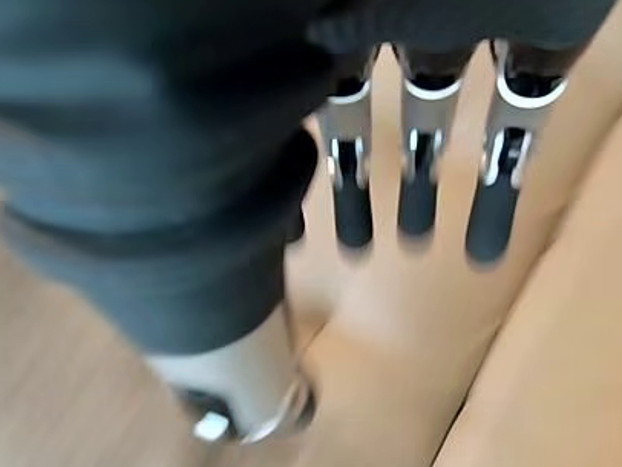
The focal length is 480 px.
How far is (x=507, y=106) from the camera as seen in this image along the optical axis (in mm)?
130

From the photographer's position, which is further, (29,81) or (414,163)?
(414,163)

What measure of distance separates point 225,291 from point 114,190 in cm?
3.7

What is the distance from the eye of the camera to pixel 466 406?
0.432m

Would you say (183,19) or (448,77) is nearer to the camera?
(183,19)

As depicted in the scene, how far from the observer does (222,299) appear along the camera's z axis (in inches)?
4.27

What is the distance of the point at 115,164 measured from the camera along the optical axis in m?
0.071

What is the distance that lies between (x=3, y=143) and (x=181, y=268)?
0.033 meters

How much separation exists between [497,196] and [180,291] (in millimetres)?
118

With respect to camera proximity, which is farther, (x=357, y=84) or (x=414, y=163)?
(x=414, y=163)

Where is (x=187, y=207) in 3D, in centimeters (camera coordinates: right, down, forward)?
(-1.8, -0.4, 7.5)

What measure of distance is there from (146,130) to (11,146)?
27mm

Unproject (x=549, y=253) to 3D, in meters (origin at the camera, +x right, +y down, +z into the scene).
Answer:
(0.238, 0.021, 0.476)

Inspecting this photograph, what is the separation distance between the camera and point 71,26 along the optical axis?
55 millimetres

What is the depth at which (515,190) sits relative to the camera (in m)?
0.169

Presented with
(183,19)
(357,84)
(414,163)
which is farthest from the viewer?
(414,163)

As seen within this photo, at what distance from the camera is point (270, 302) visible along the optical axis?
0.126m

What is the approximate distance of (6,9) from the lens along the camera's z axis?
55 millimetres

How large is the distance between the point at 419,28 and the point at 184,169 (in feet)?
0.112

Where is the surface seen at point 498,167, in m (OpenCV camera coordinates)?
(0.062, -0.021, 0.161)

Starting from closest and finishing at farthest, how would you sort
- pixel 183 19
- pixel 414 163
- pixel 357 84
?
pixel 183 19, pixel 357 84, pixel 414 163

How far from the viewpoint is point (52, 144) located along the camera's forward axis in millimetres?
70

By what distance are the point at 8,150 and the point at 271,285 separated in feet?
0.206
